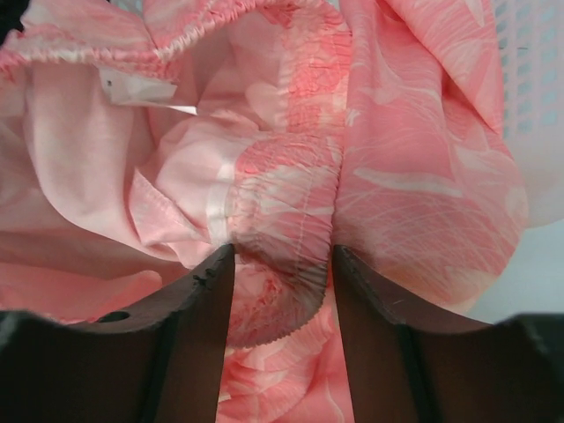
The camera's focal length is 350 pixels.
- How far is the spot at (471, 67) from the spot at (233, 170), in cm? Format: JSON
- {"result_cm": 13.6}
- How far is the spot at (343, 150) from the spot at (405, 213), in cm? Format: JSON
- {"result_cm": 3.7}
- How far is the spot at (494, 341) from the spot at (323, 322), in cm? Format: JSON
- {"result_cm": 15.3}
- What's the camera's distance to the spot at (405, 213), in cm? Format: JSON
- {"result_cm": 14.0}
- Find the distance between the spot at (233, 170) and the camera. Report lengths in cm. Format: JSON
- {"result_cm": 14.5}
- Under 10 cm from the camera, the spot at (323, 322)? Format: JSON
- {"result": false}
